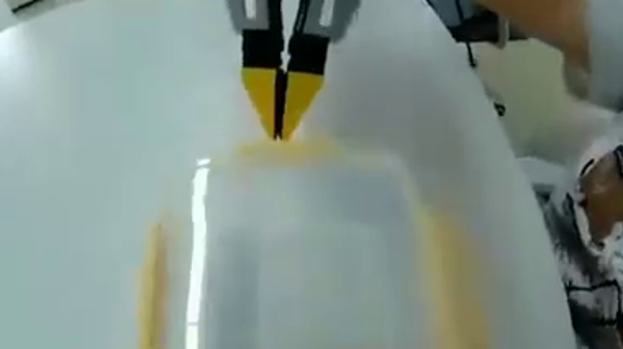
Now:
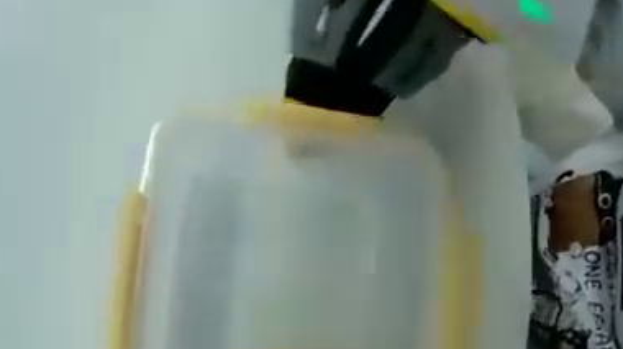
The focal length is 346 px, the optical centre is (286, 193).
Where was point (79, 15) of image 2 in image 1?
[93, 109]
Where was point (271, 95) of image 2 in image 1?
[257, 140]
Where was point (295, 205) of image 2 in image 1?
[289, 226]
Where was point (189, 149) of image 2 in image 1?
[193, 197]
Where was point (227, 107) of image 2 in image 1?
[221, 159]
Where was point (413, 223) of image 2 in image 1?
[405, 223]
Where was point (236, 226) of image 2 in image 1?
[239, 252]
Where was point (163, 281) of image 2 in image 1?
[179, 307]
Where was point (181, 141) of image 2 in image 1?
[186, 192]
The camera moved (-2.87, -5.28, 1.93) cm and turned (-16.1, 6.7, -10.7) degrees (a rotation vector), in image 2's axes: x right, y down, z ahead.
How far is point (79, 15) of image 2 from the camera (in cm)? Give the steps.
Same point in image 1: (93, 109)
Lens distortion: too large to triangulate
Estimated depth ≈ 22.3 cm
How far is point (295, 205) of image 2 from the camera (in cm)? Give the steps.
Same point in image 1: (289, 226)
Lens distortion: small
Without the rotation = (289, 226) rotated by (16.1, -6.7, 10.7) degrees = (251, 124)
Shift in y = 124 − 205 = -81 px
Pixels from centre = 124 − 193 = -69 px
Depth = (focal length × move down − pixels from centre × move ahead) ÷ shift = (346 × (-5.28) − (-69) × 1.93) ÷ (-81) = (-1826.88 − (-133.17)) ÷ (-81) = -1693.71 ÷ (-81) = 20.9 cm
